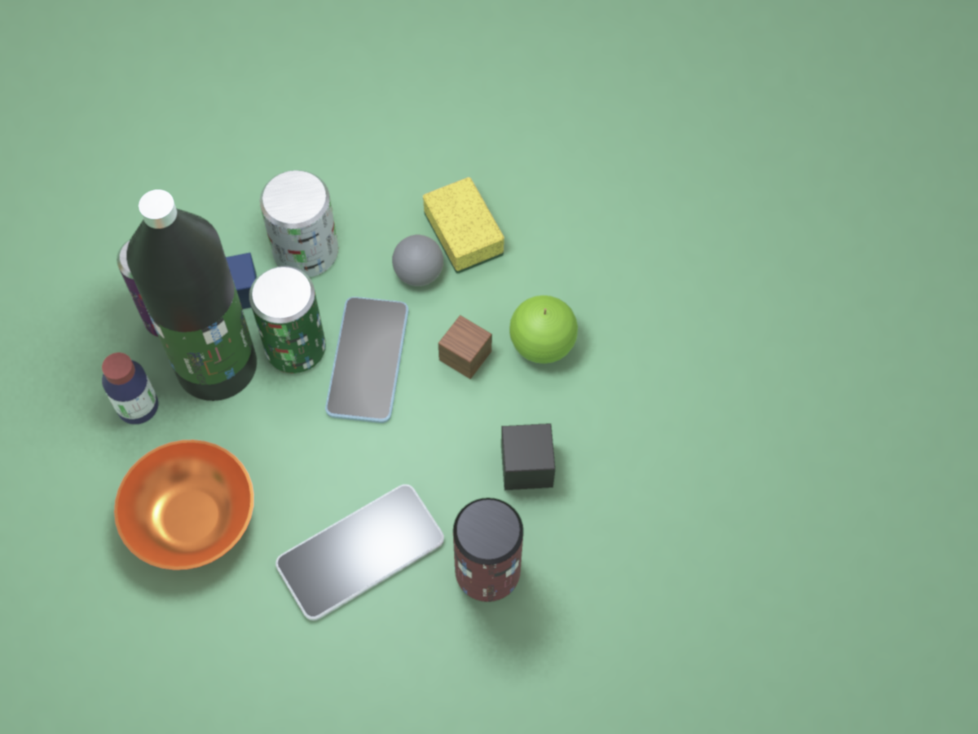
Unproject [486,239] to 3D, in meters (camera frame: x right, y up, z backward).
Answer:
(-0.002, 0.140, -1.529)

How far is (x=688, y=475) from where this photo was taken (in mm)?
1445

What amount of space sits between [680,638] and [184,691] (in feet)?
1.591

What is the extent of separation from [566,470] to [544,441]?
0.058 m

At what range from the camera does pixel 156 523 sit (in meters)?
1.413

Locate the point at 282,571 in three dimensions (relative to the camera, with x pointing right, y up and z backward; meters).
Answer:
(-0.206, -0.204, -1.387)

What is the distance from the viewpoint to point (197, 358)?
1.392m

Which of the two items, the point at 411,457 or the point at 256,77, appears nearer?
the point at 411,457

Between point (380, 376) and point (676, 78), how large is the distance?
531 mm

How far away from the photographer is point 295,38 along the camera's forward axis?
170.2cm

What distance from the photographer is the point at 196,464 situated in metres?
1.430

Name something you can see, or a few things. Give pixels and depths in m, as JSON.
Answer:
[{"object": "ball", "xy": [417, 260], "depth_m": 1.499}, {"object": "bottle", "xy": [129, 389], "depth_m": 1.406}]

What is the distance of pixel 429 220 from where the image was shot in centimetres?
157.2

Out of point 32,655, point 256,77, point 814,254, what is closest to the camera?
point 32,655

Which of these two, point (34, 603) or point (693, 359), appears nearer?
point (34, 603)

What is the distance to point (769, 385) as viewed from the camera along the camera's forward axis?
149.2cm

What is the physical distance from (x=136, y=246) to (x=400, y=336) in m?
0.340

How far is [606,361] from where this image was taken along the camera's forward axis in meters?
1.504
